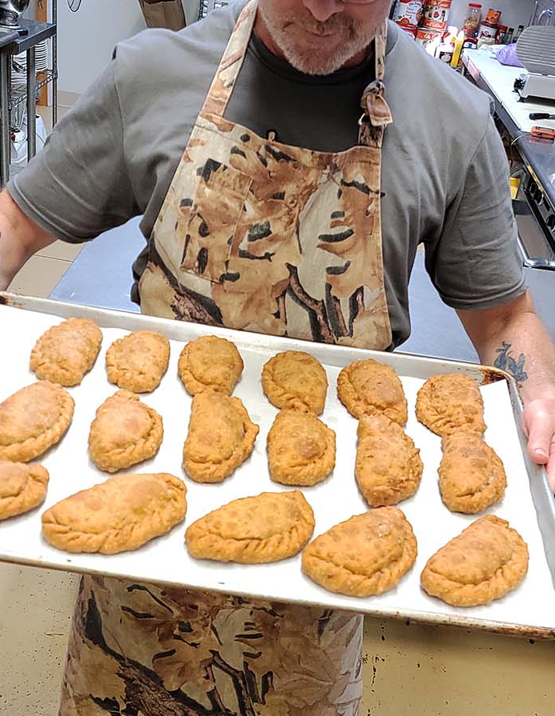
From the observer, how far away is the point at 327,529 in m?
1.16

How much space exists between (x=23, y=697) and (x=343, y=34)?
1.69 metres

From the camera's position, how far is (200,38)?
1.33 m

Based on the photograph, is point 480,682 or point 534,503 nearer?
point 534,503

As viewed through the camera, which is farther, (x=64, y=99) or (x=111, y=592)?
(x=64, y=99)

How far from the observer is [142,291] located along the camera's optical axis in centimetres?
142

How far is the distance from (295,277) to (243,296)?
0.09 metres

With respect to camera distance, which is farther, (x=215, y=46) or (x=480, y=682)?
(x=480, y=682)

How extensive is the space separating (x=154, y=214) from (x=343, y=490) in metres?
0.53

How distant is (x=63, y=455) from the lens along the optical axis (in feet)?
3.92

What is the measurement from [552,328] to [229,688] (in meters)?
1.17

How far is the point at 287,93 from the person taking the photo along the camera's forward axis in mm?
1294

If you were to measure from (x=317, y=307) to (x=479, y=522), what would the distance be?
43 centimetres

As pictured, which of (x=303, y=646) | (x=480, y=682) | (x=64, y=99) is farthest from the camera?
(x=64, y=99)

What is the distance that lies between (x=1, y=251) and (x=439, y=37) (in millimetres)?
4823

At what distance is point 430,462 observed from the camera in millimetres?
1289

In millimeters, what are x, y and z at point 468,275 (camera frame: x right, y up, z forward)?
(314, 134, 1419)

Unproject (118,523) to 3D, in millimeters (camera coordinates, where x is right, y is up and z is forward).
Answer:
(-196, -205, 1023)

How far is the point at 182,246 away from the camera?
4.34 ft

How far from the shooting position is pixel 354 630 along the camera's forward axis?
51.5 inches

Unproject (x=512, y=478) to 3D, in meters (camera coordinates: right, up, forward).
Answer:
(0.35, -0.18, 1.24)

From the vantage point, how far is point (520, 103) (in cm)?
413

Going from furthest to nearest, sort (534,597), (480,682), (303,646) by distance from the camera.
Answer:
(480,682), (303,646), (534,597)
